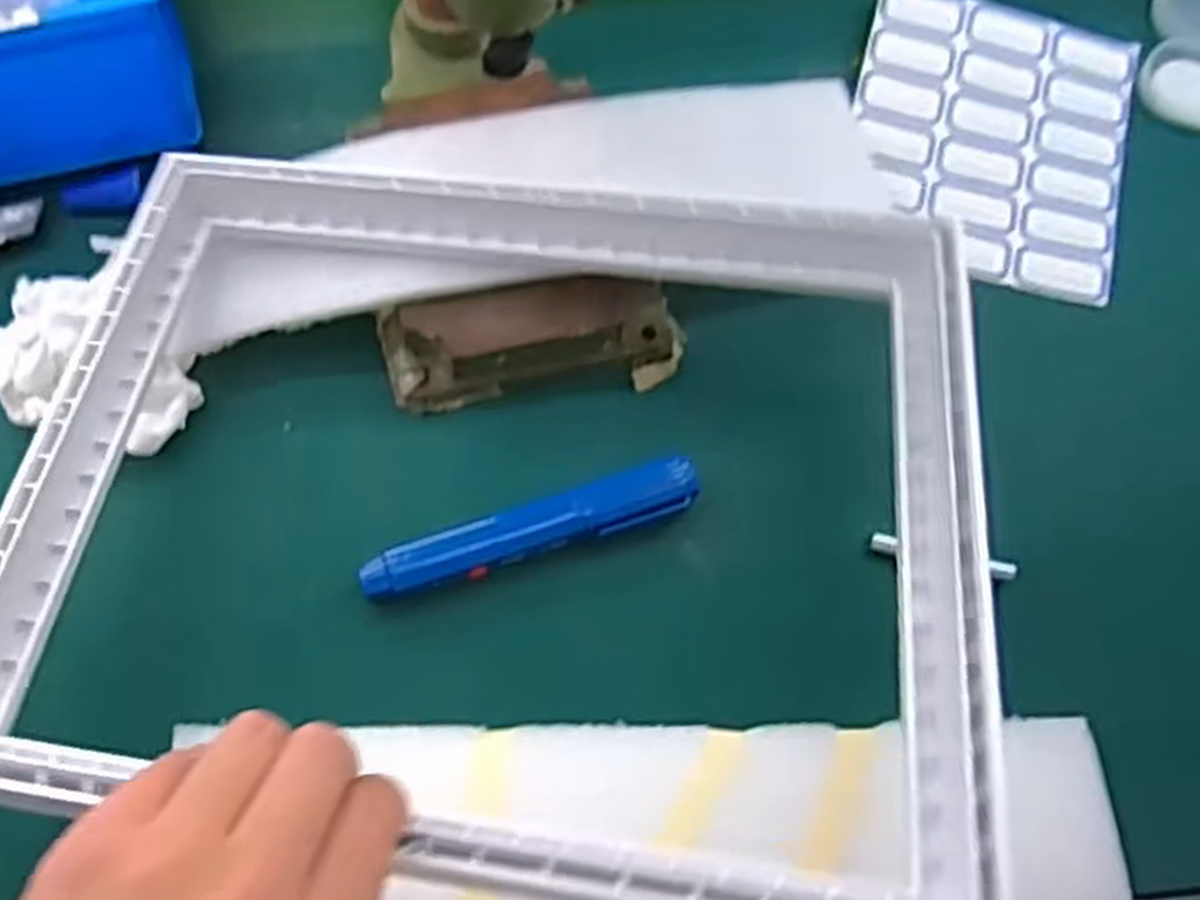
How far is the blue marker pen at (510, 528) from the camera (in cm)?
45.6
